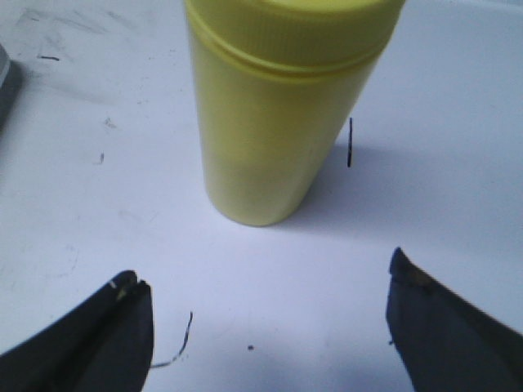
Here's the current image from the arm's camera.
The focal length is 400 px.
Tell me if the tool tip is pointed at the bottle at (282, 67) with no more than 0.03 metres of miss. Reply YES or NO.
NO.
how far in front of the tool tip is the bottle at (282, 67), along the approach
1.2 centimetres in the pointing direction.
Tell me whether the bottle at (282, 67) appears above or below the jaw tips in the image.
In the image, the bottle at (282, 67) is above the jaw tips.
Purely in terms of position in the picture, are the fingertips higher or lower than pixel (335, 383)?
The fingertips are higher in the picture.
